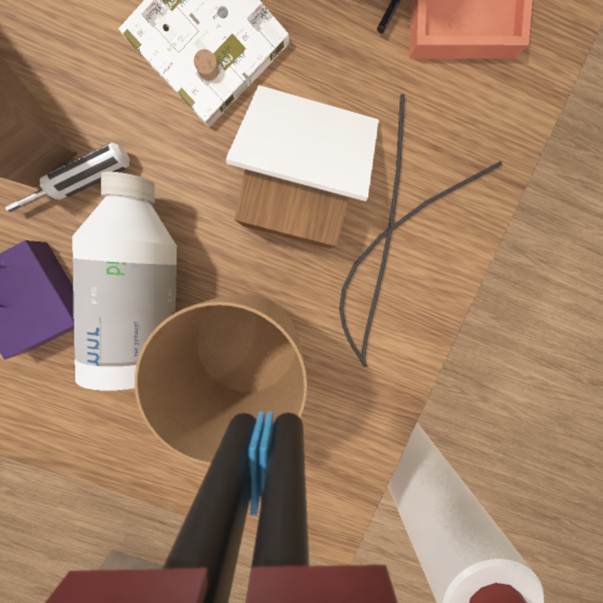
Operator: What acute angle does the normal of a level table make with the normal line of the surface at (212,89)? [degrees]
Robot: 0
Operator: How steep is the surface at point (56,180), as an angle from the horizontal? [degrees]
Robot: 8
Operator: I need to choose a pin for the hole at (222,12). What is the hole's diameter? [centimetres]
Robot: 0.8
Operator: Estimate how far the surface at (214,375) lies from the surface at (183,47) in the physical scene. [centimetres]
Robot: 23.7
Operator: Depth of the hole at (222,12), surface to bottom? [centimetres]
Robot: 0.8
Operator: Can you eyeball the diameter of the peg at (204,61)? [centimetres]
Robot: 1.5
